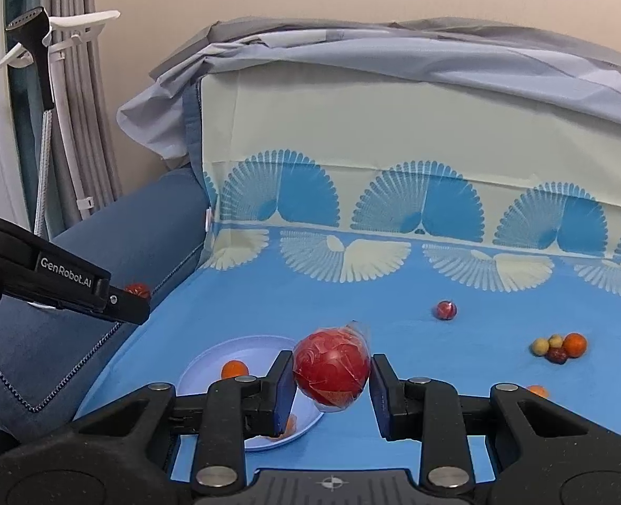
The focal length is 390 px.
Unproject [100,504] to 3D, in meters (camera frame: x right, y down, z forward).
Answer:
(-0.033, 0.038, 0.045)

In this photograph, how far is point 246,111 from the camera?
2.680 ft

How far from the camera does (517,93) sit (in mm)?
658

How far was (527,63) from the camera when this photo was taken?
2.080 feet

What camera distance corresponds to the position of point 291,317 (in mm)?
639

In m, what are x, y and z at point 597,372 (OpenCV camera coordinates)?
(0.408, 0.168, 0.434)

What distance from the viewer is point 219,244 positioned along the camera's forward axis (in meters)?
0.863

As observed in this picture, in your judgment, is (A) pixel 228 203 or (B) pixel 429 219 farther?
(A) pixel 228 203

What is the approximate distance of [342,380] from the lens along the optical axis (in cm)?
12.1

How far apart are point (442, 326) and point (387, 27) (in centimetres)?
62.3

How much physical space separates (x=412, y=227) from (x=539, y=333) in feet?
1.160

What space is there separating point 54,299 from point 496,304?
63.4 cm

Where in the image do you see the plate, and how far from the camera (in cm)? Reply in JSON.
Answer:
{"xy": [211, 365], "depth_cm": 52.1}

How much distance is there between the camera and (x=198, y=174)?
0.875 m

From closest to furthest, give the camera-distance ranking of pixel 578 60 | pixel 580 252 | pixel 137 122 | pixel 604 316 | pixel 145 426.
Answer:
1. pixel 145 426
2. pixel 604 316
3. pixel 578 60
4. pixel 580 252
5. pixel 137 122

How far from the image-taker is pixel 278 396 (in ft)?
0.335

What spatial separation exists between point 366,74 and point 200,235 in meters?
0.484

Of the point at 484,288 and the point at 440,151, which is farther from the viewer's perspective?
the point at 440,151
